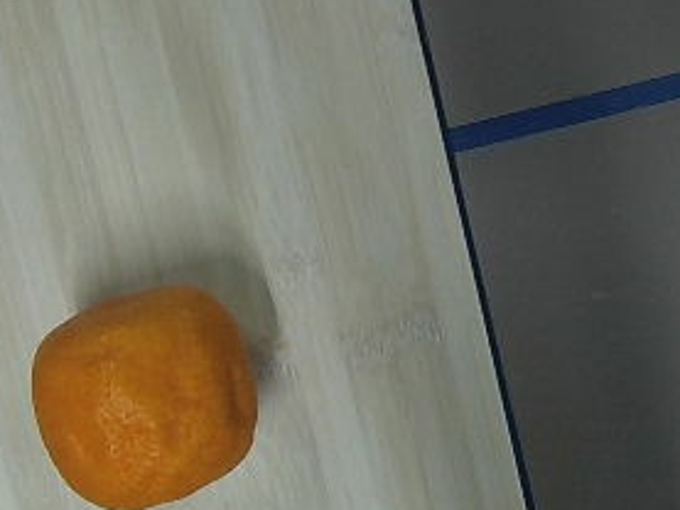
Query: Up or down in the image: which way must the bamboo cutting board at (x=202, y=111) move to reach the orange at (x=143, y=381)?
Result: Down
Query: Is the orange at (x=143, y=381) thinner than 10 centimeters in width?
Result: Yes
